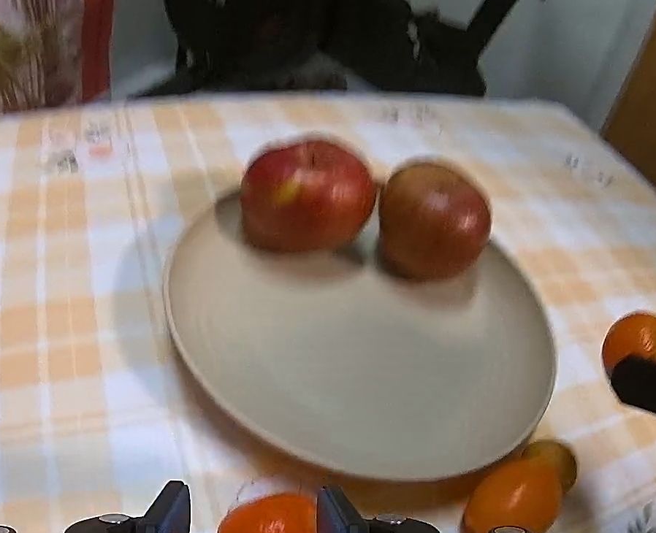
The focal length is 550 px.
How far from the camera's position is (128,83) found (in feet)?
4.637

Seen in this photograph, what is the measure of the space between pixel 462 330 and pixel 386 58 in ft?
3.373

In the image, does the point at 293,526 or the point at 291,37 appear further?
the point at 291,37

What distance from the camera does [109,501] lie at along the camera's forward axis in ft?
0.601

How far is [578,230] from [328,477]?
0.301 metres

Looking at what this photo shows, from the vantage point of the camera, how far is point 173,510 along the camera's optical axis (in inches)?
4.39

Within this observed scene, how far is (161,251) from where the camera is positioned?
0.943 feet

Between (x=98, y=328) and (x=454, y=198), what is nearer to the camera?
(x=98, y=328)

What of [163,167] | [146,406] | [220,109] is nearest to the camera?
[146,406]

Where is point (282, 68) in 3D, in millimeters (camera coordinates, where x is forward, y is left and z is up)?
(1314, 100, 501)

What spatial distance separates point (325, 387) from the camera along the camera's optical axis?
24.2 cm

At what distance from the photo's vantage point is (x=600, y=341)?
0.316m

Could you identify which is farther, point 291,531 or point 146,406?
point 146,406

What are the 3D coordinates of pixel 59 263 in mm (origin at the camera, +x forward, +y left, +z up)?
(266, 141, 6)

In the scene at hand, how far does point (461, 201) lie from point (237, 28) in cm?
118.6

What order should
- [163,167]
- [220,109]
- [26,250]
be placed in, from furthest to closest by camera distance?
[220,109] → [163,167] → [26,250]

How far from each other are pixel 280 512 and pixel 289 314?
11.8 centimetres

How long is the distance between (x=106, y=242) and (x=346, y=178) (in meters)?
0.134

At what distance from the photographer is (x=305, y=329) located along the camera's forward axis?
0.263 metres

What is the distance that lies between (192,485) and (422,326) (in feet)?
0.473

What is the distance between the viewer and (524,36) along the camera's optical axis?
4.120 feet

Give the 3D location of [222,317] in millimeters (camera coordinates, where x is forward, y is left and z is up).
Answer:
(254, 50, -24)

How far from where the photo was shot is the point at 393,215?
0.281 meters
